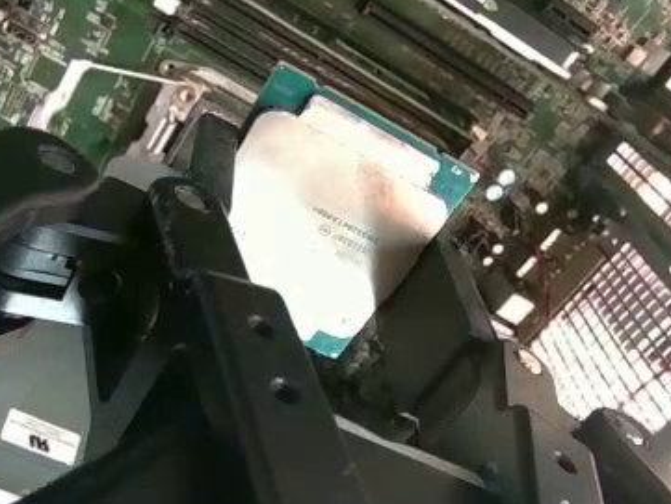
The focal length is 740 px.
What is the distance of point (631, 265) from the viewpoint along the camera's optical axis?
0.334 metres

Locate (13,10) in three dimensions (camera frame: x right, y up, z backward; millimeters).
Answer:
(-136, 102, -299)

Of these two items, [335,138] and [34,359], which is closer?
[335,138]

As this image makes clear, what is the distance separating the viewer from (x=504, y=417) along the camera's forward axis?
10.5 centimetres

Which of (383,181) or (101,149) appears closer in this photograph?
(383,181)

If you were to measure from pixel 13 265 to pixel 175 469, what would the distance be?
0.043 meters

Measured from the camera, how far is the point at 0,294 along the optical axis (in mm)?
96

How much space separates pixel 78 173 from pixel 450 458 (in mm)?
68

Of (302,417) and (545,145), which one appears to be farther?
(545,145)

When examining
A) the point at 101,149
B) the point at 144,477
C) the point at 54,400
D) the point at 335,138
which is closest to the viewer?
the point at 144,477

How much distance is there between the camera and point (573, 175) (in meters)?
0.368

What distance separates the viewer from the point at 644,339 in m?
0.307

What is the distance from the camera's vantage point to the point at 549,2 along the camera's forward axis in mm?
315

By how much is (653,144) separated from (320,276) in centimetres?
20.8

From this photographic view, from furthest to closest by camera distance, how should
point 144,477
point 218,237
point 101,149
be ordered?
1. point 101,149
2. point 218,237
3. point 144,477

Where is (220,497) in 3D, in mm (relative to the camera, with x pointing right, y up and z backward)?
(-11, -24, -71)

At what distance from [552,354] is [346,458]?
0.296m

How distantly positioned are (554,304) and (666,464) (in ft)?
0.851

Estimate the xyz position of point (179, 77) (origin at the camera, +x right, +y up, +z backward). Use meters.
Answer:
(-0.070, 0.078, -0.323)

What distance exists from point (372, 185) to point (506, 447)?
0.193 ft

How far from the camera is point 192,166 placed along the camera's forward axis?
127 millimetres

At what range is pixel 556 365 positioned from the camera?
0.345 meters

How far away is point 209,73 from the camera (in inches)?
12.73
